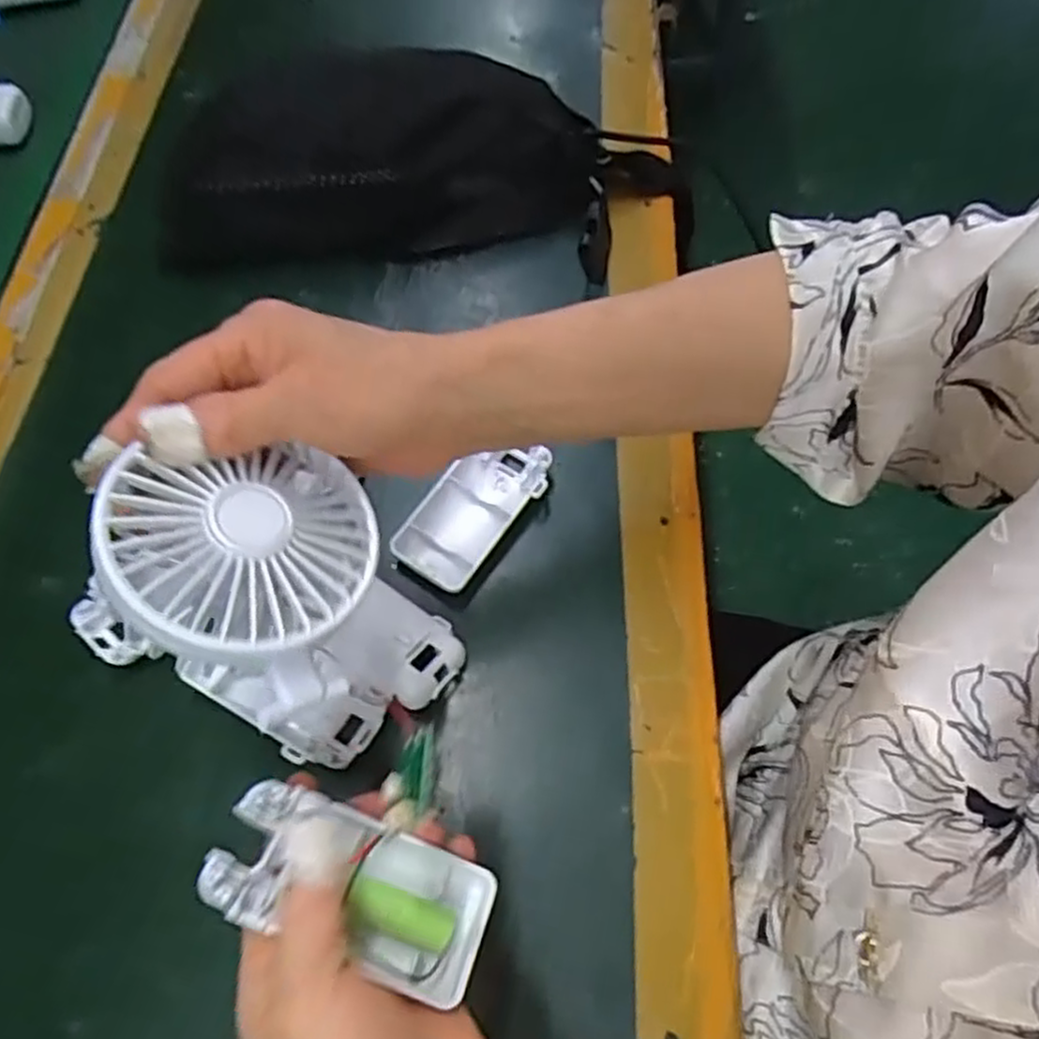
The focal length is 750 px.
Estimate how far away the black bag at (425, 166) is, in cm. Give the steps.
Endpoints: (167, 163), (686, 183)
Actual size ~ 33.1 cm
Size in pixels = sqrt((686 - 167)**2 + (183 - 163)**2) = 519 px
Depth = focal length * actual size / size in pixels = 750 * 33.1 / 519 = 47.8 cm
